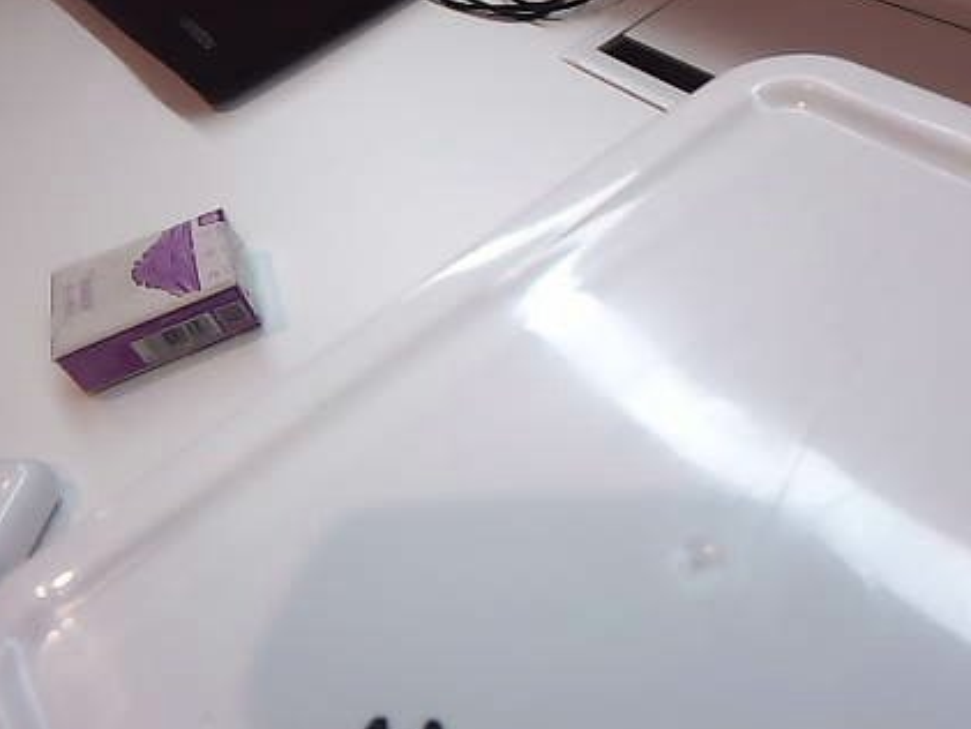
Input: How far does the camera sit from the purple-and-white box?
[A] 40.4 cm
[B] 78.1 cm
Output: [A]
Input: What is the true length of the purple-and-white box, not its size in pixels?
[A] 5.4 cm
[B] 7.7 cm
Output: [B]
